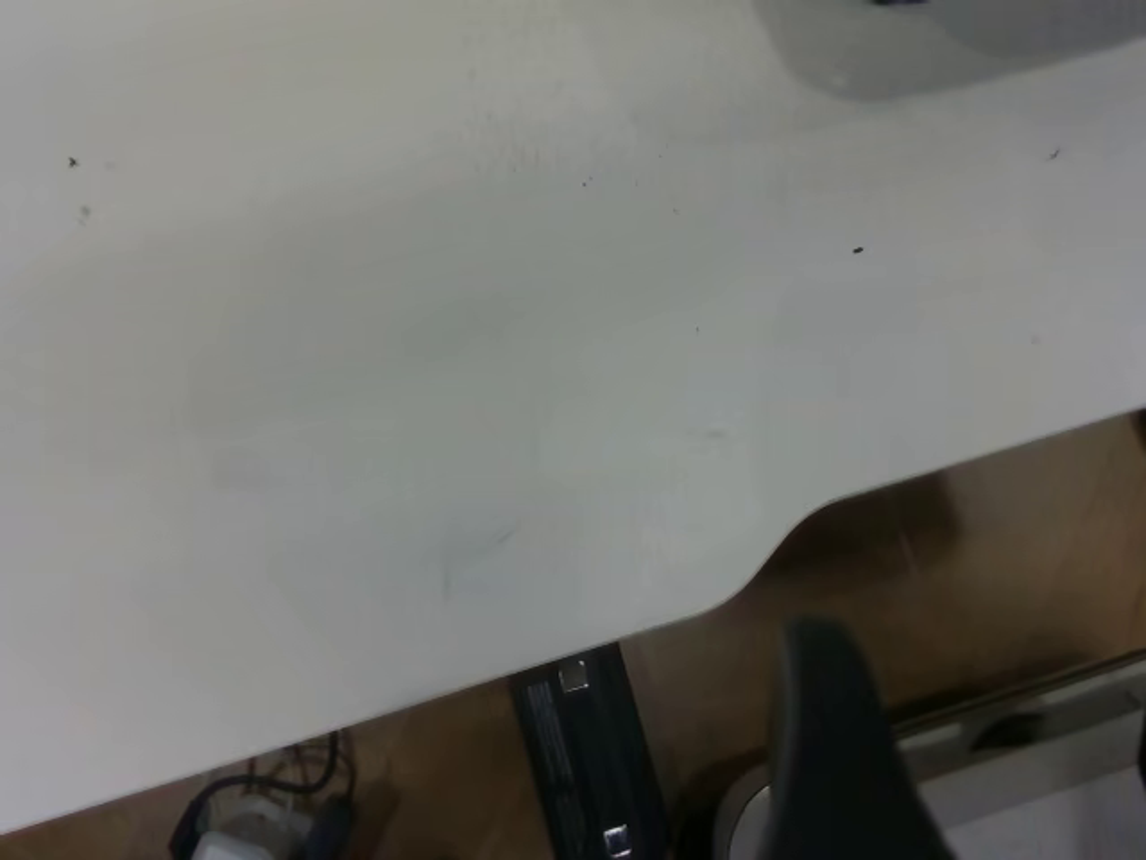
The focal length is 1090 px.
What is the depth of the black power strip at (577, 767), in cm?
110.9
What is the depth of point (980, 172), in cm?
42.8
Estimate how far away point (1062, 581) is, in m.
1.293
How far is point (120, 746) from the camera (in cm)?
38.5
